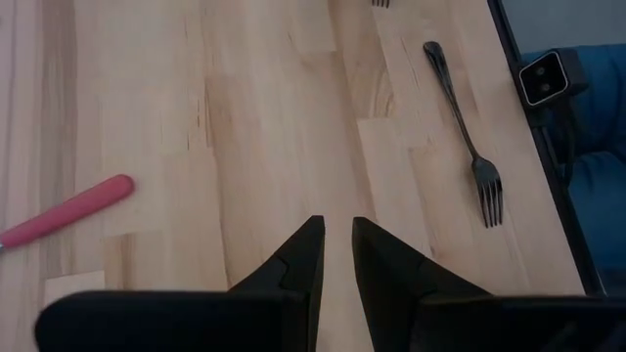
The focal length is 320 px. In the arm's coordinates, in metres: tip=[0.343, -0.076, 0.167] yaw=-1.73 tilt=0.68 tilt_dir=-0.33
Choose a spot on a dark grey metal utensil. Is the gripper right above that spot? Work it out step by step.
Dark grey metal utensil: pixel (483, 167)
Going straight down, the gripper lands at: (301, 264)
Gap right in the picture ≈ 0.181 m
Gap up in the picture ≈ 0.093 m
Picture right, in the arm's axes = (cos(yaw), sin(yaw)) = (cos(-1.73), sin(-1.73)) = (-0.159, -0.987)
Picture up, in the arm's axes = (-sin(yaw), cos(yaw)) = (0.987, -0.159)
Move = gap right × picture right + gap up × picture up = 0.181 × (-0.159, -0.987) + 0.093 × (0.987, -0.159) = (0.063, -0.193) m
Target = tip + move = (0.343, -0.076) + (0.063, -0.193) = (0.406, -0.269) m
Distance to move = √(0.063² + (-0.193)²) = 0.203 m
Lined up (within 0.02 m)? 0.203 ≥ 0.02, so no
